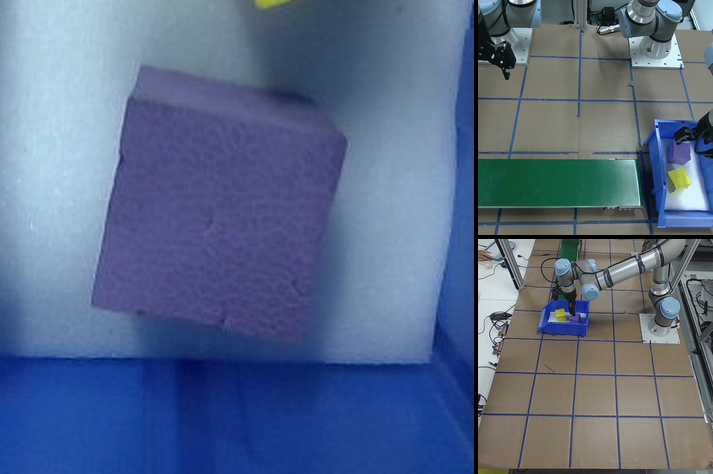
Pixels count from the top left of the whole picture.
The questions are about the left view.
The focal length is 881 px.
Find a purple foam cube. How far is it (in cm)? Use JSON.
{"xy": [216, 231], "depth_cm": 23.8}
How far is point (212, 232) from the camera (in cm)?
23.8
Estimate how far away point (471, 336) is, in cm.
28.1
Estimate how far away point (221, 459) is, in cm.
26.4
